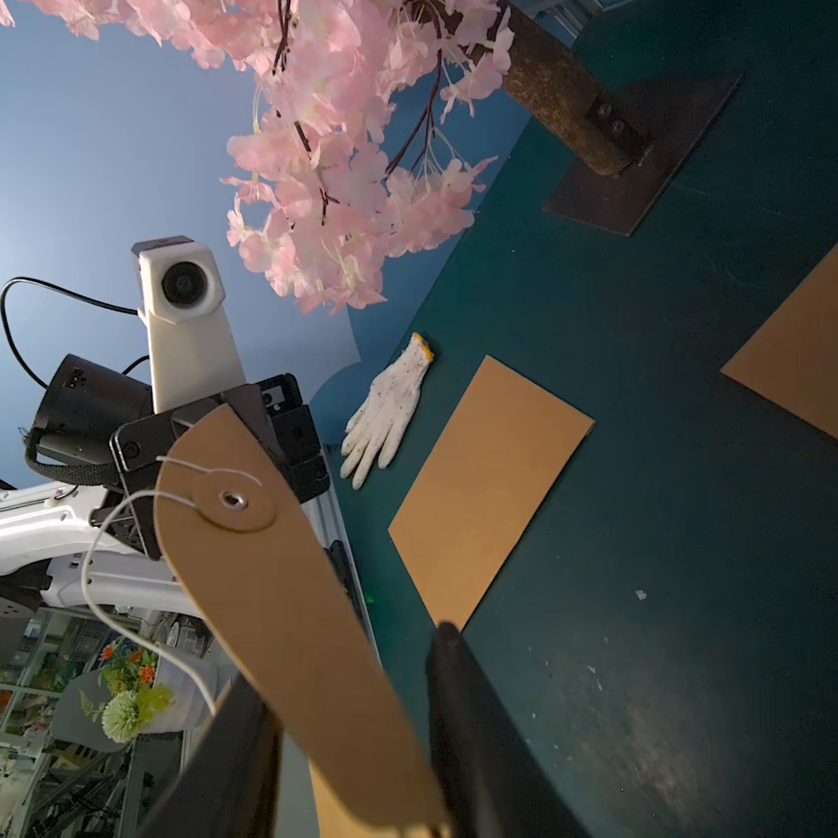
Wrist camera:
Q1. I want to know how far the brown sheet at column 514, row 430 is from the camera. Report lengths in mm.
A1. 477 mm, roughly.

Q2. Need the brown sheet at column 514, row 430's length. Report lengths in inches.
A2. Best guess, 9.2 in.

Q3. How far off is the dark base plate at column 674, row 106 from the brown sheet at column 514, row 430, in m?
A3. 0.323 m

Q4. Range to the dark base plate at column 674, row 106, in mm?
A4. Somewhere near 452 mm.

